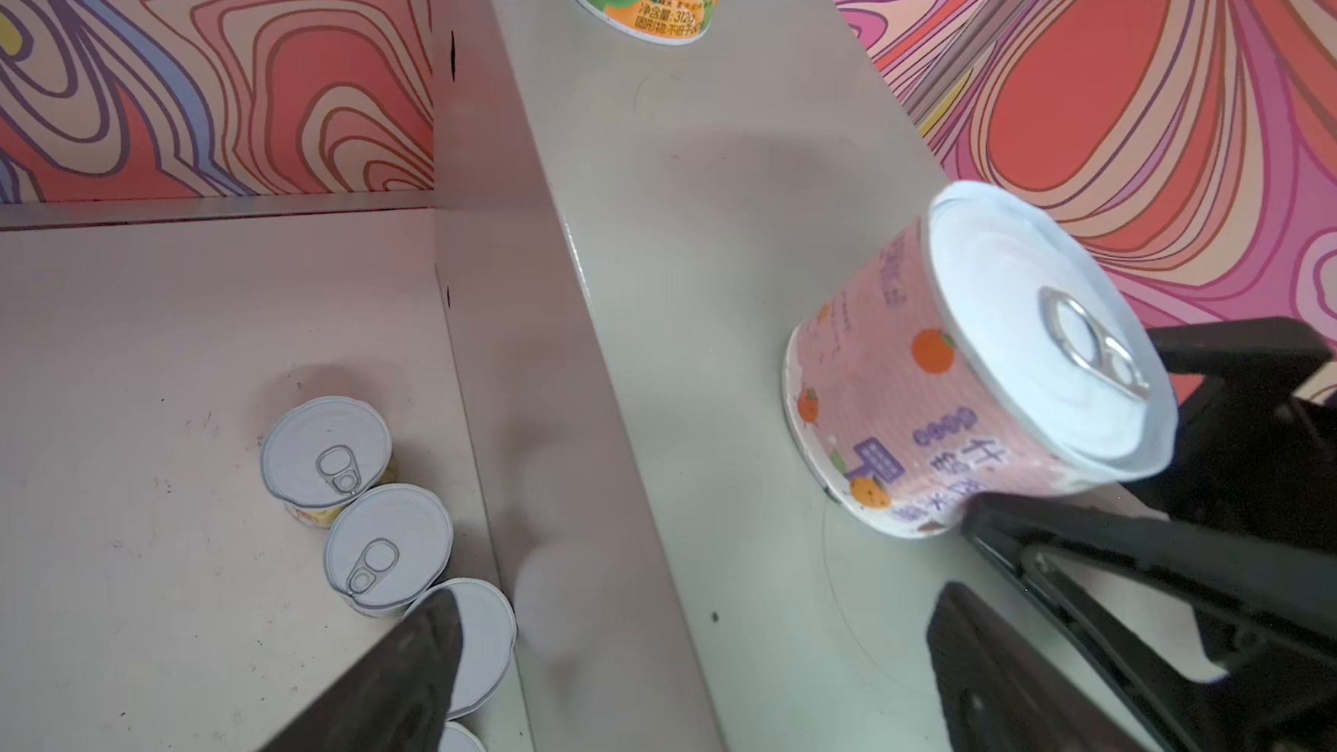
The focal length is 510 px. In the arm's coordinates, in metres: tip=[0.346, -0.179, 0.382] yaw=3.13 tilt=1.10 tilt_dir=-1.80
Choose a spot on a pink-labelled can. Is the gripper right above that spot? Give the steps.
Pink-labelled can: pixel (974, 373)
Where the gripper would land: (497, 679)
Gap right in the picture ≈ 0.047 m
Gap up in the picture ≈ 0.041 m
Picture right, in the arm's axes = (cos(yaw), sin(yaw)) = (cos(3.13), sin(3.13)) = (-1.000, 0.012)
Picture up, in the arm's axes = (-sin(yaw), cos(yaw)) = (-0.012, -1.000)
Move = gap right * picture right + gap up * picture up = 0.047 * (-1.000, 0.012) + 0.041 * (-0.012, -1.000) = (-0.047, -0.040) m
New position = tip + move = (0.346, -0.179) + (-0.047, -0.040) = (0.299, -0.219) m
Length of the move = sqrt((-0.047)^2 + (-0.040)^2) = 0.062 m
Lined up (within 0.02 m)? 0.062 >= 0.02, so no
